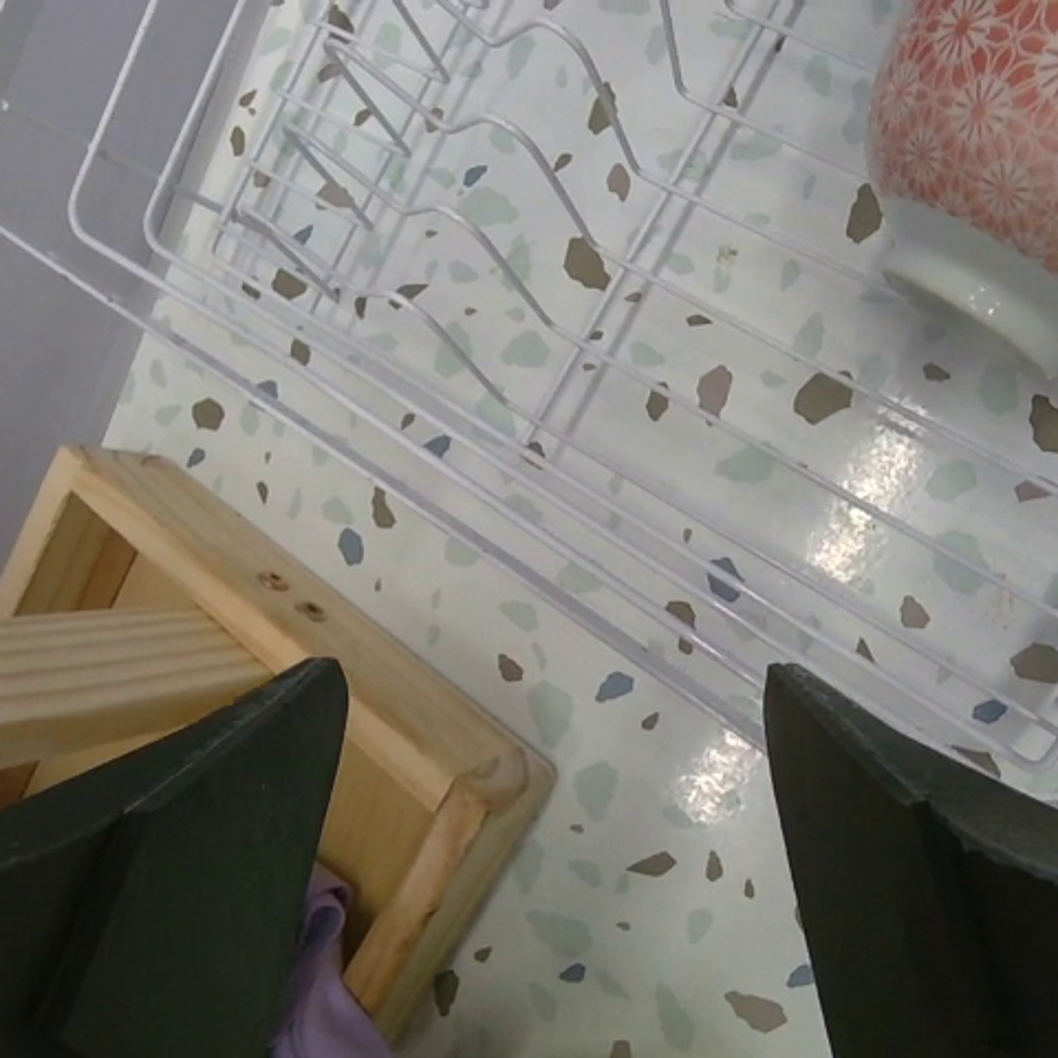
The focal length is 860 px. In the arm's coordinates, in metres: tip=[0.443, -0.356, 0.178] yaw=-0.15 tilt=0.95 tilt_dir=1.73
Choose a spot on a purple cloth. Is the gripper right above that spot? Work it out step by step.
Purple cloth: pixel (329, 1026)
Spot straight below the gripper: (753, 627)
Offset right in the image ≈ -0.123 m
Offset up in the image ≈ -0.129 m
Image right, in the arm's axes = (cos(yaw), sin(yaw)) = (cos(-0.15), sin(-0.15)) = (0.989, -0.149)
Image up, in the arm's axes = (-sin(yaw), cos(yaw)) = (0.149, 0.989)
Move = offset right · image right + offset up · image up = -0.123 · (0.989, -0.149) + (-0.129) · (0.149, 0.989) = (-0.141, -0.109) m
Target = tip + move = (0.443, -0.356) + (-0.141, -0.109) = (0.302, -0.465) m
Length of the move = √((-0.141)² + (-0.109)²) = 0.178 m
Lined up (within 0.02 m)? 0.178 ≥ 0.02, so no
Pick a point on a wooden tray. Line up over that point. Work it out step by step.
Wooden tray: pixel (437, 799)
Spot straight below the gripper: (753, 627)
Offset right in the image ≈ -0.092 m
Offset up in the image ≈ -0.055 m
Image right, in the arm's axes = (cos(yaw), sin(yaw)) = (cos(-0.15), sin(-0.15)) = (0.989, -0.149)
Image up, in the arm's axes = (-sin(yaw), cos(yaw)) = (0.149, 0.989)
Move = offset right · image right + offset up · image up = -0.092 · (0.989, -0.149) + (-0.055) · (0.149, 0.989) = (-0.099, -0.041) m
Target = tip + move = (0.443, -0.356) + (-0.099, -0.041) = (0.344, -0.397) m
Length of the move = √((-0.099)² + (-0.041)²) = 0.107 m
Lined up before the move (within 0.02 m)? 0.107 ≥ 0.02, so no
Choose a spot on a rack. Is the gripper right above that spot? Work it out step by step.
Rack: pixel (530, 243)
Spot straight below the gripper: (753, 627)
Offset right in the image ≈ -0.085 m
Offset up in the image ≈ 0.145 m
Image right, in the arm's axes = (cos(yaw), sin(yaw)) = (cos(-0.15), sin(-0.15)) = (0.989, -0.149)
Image up, in the arm's axes = (-sin(yaw), cos(yaw)) = (0.149, 0.989)
Move = offset right · image right + offset up · image up = -0.085 · (0.989, -0.149) + 0.145 · (0.149, 0.989) = (-0.062, 0.156) m
Target = tip + move = (0.443, -0.356) + (-0.062, 0.156) = (0.381, -0.200) m
Length of the move = √((-0.062)² + 0.156²) = 0.168 m
Lined up (within 0.02 m)? 0.168 ≥ 0.02, so no
